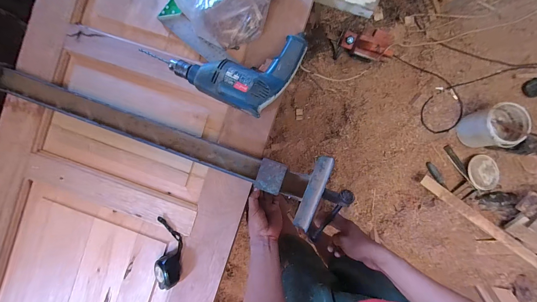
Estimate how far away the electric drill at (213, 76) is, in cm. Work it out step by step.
Endpoints: (140, 51), (304, 35)
Real size ≈ 32.5 cm
Apparent size = √((304 - 140)² + (51 - 35)²) = 165 px
Focal length ≈ 230 px
Depth = focal length × real size / apparent size = 230 × 32.5 / 165 = 45.3 cm
